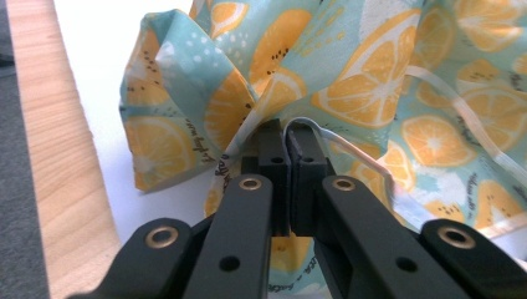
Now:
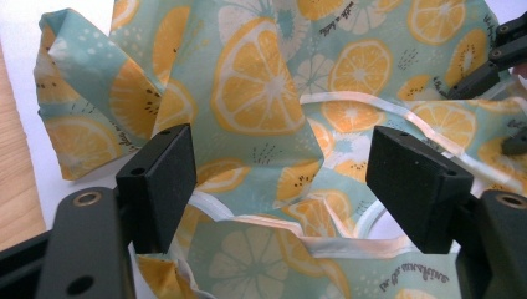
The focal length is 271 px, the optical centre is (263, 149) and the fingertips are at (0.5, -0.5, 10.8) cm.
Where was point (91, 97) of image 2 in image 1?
[187, 109]
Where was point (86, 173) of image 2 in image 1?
[157, 182]
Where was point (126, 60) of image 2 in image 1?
[231, 70]
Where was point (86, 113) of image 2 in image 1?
[166, 117]
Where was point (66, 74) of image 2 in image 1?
[168, 83]
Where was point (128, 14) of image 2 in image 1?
[236, 18]
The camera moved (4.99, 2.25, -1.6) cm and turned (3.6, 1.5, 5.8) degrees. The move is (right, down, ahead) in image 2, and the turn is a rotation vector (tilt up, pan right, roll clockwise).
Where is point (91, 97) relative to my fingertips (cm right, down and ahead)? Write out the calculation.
Same point in image 1: (187, 109)
Lens distortion: small
Without the rotation = (187, 109) rotated by (-3.6, -1.5, -5.8) degrees = (177, 134)
Disparity in x = 177 - 91 = 86 px
Pixels from centre = 177 - 263 = -86 px
Depth = (focal length * move right - pixels from centre * move ahead) / disparity = (271 * 4.99 - (-86) * (-1.6)) / 86 = (1352.29 - 137.6) / 86 = 1214.69 / 86 = 14.1 cm
Right of the camera ~ -9.1 cm
Down from the camera ~ -2.7 cm
Offset = (right, down, depth) - fingertips = (-9.1, -2.7, 14.1) - (0.5, -0.5, 10.8) = (-9.6, -2.2, 3.3) cm
Between the fingers? no
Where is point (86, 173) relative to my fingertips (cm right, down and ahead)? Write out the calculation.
Same point in image 1: (157, 182)
Lens distortion: small
Without the rotation = (157, 182) rotated by (-3.6, -1.5, -5.8) degrees = (152, 211)
Disparity in x = 152 - 86 = 66 px
Pixels from centre = 152 - 263 = -111 px
Depth = (focal length * move right - pixels from centre * move ahead) / disparity = (271 * 4.99 - (-111) * (-1.6)) / 66 = (1352.29 - 177.6) / 66 = 1174.69 / 66 = 17.8 cm
Right of the camera = (x - centre x) * depth / focal length = (86 - 263) * 17.8 / 271 = -11.6 cm
Down from the camera = (y - centre y) * depth / focal length = (173 - 149) * 17.8 / 271 = 1.6 cm
Offset = (right, down, depth) - fingertips = (-11.6, 1.6, 17.8) - (0.5, -0.5, 10.8) = (-12.1, 2.1, 7.0) cm
Between the fingers? no
